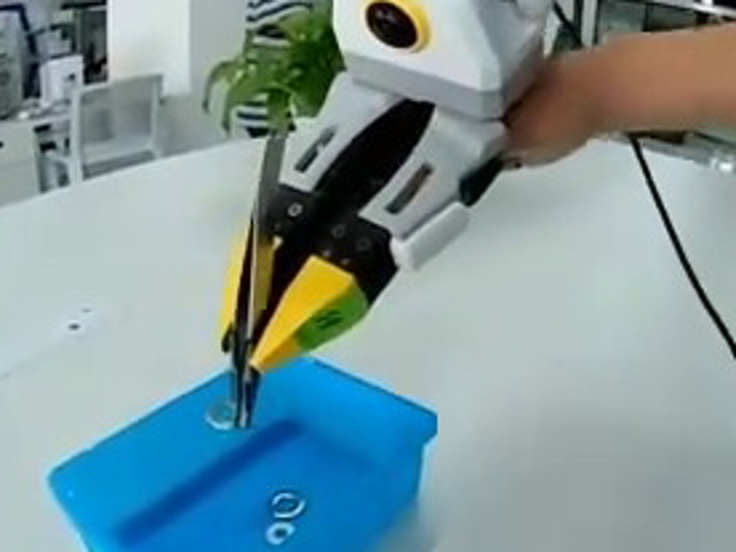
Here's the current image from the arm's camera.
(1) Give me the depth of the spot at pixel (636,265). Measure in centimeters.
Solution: Approximately 64.5 cm.
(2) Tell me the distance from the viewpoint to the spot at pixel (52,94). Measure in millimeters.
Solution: Approximately 2914 mm.
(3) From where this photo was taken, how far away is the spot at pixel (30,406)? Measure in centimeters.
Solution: Estimated at 35.6 cm.
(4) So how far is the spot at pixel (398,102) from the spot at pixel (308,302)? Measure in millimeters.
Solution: ~98 mm
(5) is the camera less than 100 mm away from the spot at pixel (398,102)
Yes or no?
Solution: No.
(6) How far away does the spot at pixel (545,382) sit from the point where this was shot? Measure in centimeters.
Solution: About 40.1 cm from the camera.
